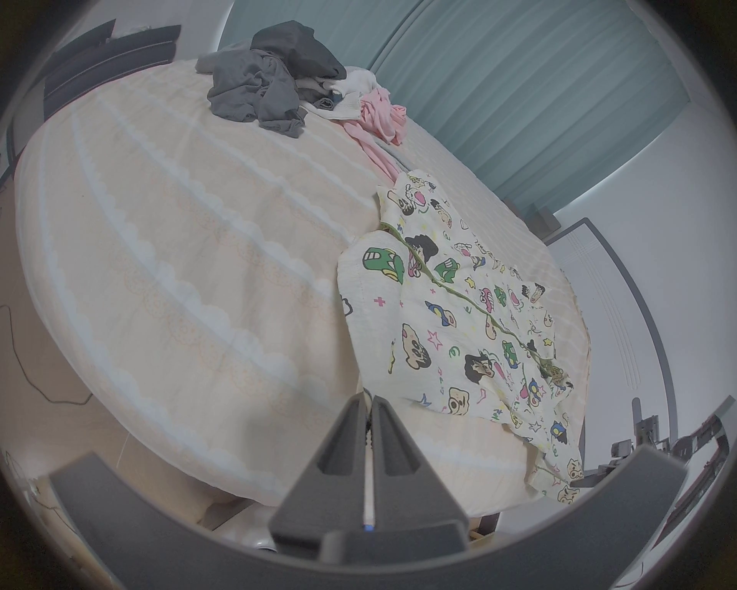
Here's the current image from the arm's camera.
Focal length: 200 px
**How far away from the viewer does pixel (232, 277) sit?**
About 13.3 centimeters.

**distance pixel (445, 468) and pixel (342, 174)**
Approximately 39.1 centimeters.

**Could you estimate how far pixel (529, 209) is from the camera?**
That's 132.4 centimeters.

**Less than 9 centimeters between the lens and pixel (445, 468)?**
no

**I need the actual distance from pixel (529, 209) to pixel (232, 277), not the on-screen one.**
About 202.7 centimeters, straight-line.

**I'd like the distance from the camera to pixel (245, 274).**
About 14.0 centimeters.

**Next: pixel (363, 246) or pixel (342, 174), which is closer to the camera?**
It's pixel (363, 246).

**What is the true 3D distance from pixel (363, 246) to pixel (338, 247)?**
Straight line: 4.2 centimeters.

